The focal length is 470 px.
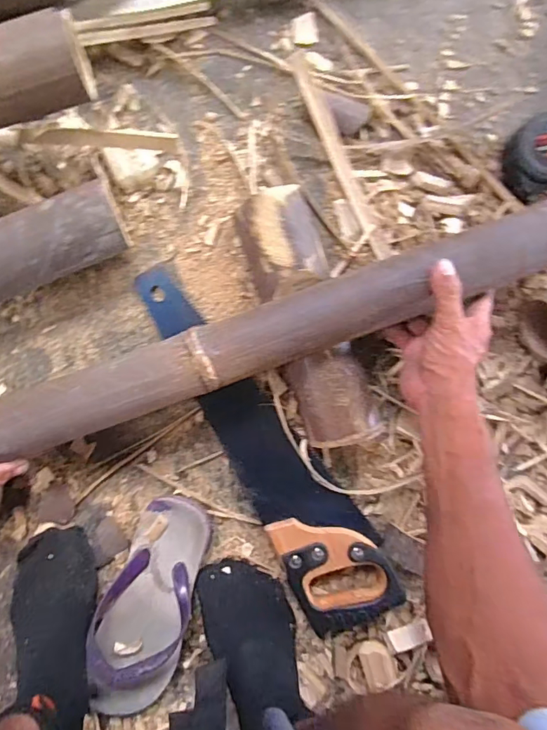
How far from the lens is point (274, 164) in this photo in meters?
0.541

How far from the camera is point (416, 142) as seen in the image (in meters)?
0.553

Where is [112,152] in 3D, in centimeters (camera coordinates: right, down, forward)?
(-18.6, -23.8, 50.8)

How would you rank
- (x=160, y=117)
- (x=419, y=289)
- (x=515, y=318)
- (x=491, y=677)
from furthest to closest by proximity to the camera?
1. (x=515, y=318)
2. (x=160, y=117)
3. (x=419, y=289)
4. (x=491, y=677)

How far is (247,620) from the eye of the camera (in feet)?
1.685

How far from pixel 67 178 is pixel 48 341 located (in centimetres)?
18.8

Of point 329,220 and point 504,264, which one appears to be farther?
point 329,220

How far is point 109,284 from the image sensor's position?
20.66 inches

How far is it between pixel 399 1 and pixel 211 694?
74.0 cm

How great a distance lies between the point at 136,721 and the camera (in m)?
0.522

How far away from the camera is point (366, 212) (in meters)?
0.551

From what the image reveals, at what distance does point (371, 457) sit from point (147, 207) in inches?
15.35

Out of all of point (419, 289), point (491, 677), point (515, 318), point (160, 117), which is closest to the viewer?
point (491, 677)

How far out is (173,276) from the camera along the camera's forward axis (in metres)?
0.533

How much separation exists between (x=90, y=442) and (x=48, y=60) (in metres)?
0.372

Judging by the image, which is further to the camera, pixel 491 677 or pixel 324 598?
pixel 324 598

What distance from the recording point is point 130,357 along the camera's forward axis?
1.474 feet

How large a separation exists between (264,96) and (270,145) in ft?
0.186

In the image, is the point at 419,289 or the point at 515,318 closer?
the point at 419,289

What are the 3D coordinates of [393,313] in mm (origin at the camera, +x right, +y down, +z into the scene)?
(112, -51, 484)

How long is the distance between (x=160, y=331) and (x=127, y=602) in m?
0.313

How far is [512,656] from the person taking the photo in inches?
13.96

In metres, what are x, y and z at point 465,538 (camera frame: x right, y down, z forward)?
(0.150, 0.142, 0.405)
